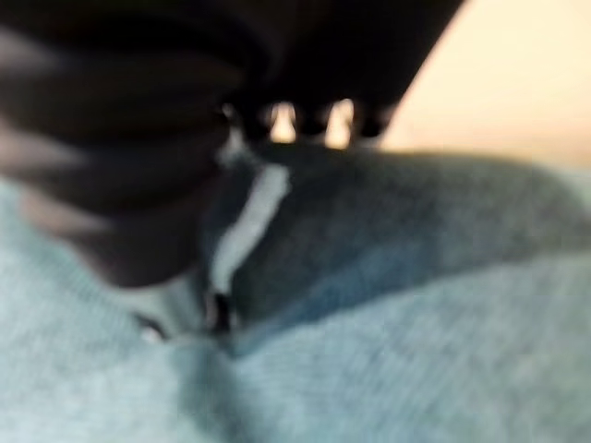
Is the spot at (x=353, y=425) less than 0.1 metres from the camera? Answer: yes
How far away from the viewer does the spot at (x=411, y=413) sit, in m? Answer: 0.080
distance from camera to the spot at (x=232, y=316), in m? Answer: 0.105
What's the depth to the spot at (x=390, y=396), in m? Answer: 0.083
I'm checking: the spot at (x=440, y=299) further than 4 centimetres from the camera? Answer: yes
